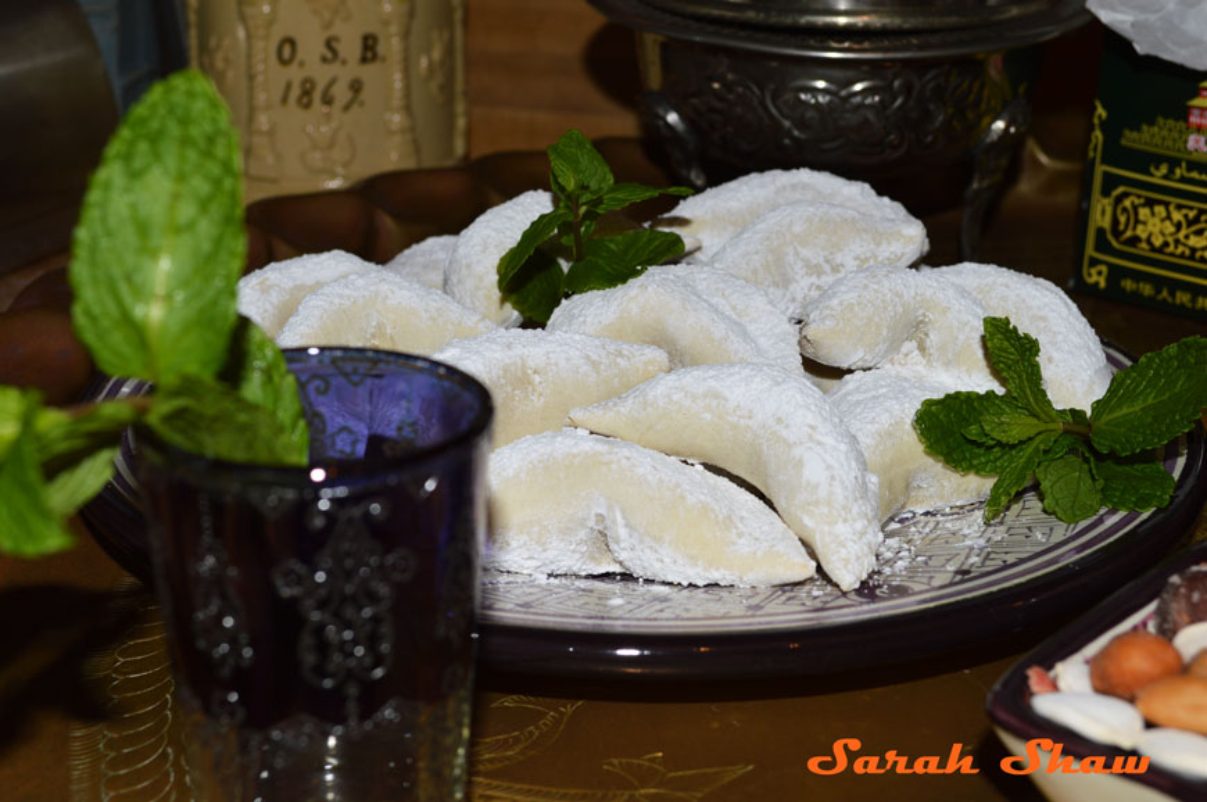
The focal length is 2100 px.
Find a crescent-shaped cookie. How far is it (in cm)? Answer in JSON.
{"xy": [630, 516], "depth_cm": 48.5}
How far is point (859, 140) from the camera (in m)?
0.746
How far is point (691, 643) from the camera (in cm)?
43.9
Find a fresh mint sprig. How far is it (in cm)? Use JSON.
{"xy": [580, 235], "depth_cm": 59.4}
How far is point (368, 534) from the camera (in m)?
0.367
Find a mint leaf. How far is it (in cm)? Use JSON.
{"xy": [161, 237], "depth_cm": 36.3}
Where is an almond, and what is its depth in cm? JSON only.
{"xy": [1132, 663], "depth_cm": 41.0}
